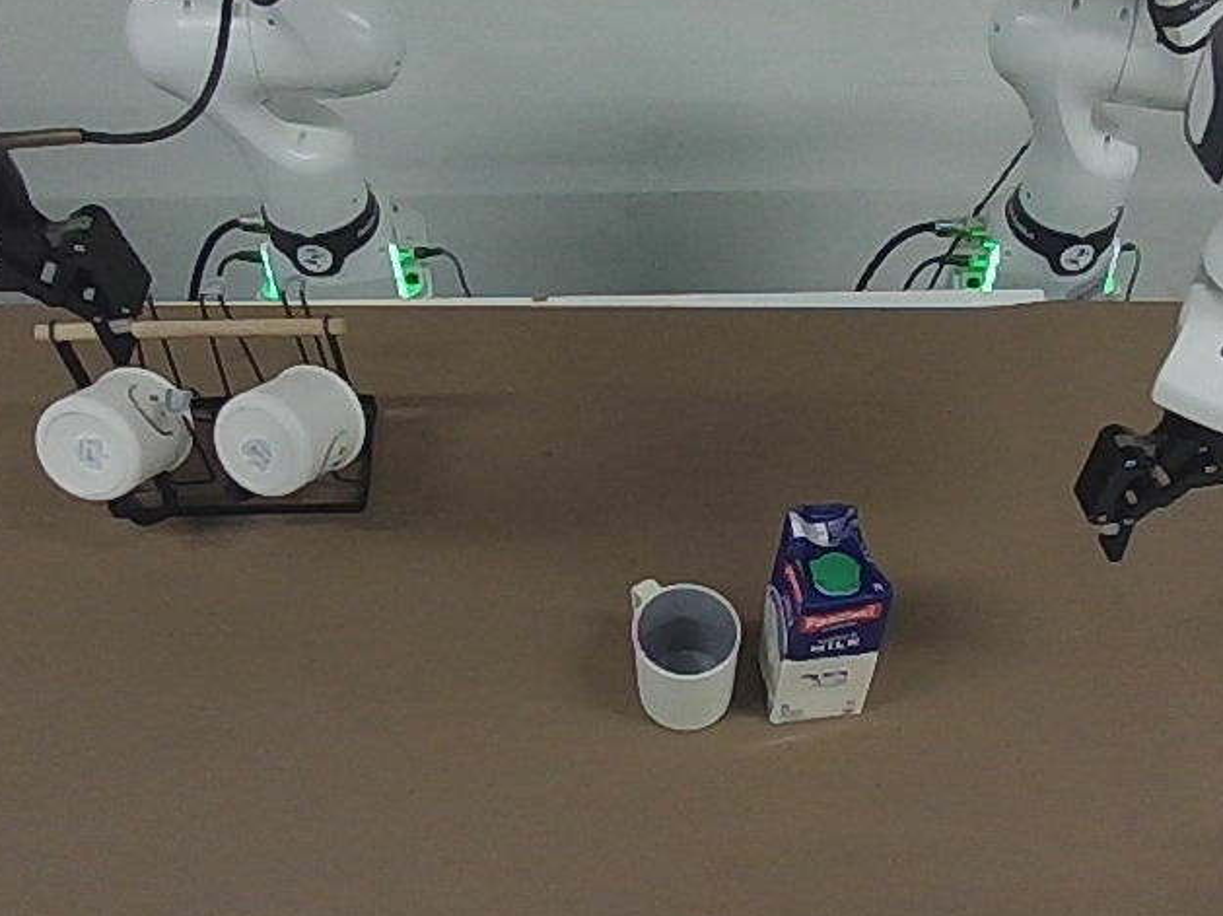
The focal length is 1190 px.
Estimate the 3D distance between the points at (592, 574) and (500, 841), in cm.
24.9
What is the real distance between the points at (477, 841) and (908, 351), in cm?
64.6
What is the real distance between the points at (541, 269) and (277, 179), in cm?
83.3
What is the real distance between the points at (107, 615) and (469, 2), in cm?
101.8
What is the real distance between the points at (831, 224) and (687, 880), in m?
1.33
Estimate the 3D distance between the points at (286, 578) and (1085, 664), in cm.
68.8
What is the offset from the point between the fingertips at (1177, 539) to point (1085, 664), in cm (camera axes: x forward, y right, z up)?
23.6, 1.7, -10.5
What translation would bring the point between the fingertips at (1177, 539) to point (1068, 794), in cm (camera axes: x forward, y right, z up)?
17.3, -1.7, -20.1
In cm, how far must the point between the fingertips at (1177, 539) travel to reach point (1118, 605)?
28.7
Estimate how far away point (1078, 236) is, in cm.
129.2
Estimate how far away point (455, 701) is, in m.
0.97
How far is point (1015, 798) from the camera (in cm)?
93.4
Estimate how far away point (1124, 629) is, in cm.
102.1
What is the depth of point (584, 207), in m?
1.92
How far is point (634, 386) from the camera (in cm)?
118.0
